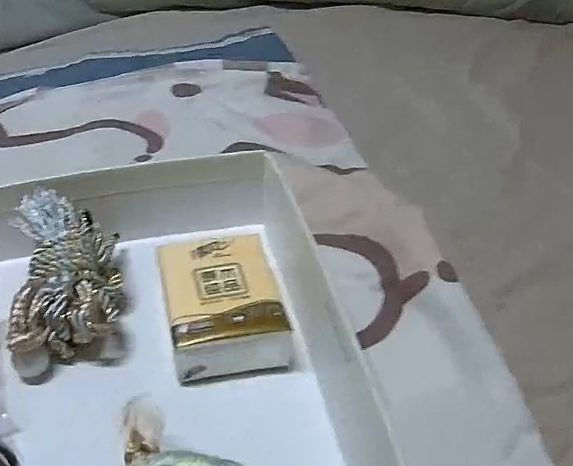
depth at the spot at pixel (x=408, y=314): 29.3cm
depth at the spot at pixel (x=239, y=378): 27.5cm
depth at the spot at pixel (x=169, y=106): 46.1cm
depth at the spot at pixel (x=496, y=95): 56.8cm
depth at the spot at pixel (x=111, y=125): 44.5cm
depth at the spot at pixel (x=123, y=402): 26.0cm
